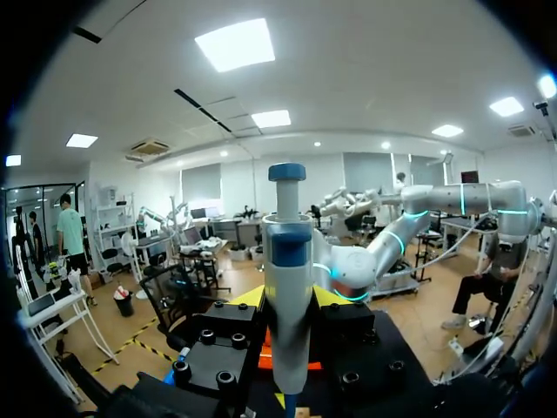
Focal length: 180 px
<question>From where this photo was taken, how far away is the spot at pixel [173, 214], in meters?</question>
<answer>Around 2.62 m.</answer>
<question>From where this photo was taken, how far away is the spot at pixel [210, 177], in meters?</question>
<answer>Around 5.37 m.</answer>
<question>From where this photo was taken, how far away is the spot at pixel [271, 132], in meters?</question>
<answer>Around 3.54 m.</answer>
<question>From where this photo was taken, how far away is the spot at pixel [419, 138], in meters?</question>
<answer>Around 3.30 m.</answer>
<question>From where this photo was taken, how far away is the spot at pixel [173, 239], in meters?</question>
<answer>Around 2.42 m.</answer>
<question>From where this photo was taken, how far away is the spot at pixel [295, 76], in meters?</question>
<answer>Around 1.63 m.</answer>
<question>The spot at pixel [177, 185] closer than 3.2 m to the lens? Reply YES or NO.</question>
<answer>NO.</answer>
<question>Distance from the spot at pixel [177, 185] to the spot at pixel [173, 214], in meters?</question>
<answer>Around 3.73 m.</answer>
